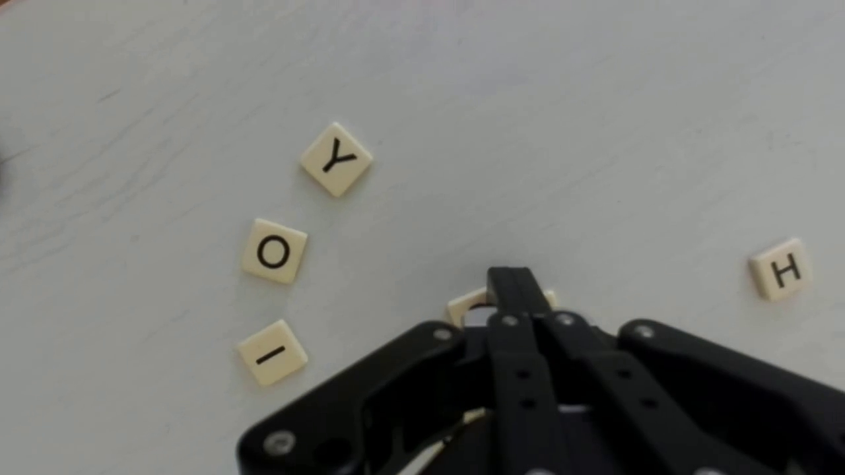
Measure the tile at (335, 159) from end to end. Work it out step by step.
Real size ~ 1.9 cm
Opposite edges: (315, 140), (357, 179)
Apparent size = sqrt((357 - 315)**2 + (179 - 140)**2) = 57 px
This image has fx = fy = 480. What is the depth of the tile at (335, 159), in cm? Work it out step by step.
Distance from the camera = focal length * real size / apparent size = 480 * 1.9 / 57 = 16.0 cm
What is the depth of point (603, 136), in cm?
17.5
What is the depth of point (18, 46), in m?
0.155
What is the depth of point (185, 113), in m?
0.162
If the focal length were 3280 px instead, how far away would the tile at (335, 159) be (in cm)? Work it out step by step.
Distance from the camera = focal length * real size / apparent size = 3280 * 1.9 / 57 = 109.3 cm
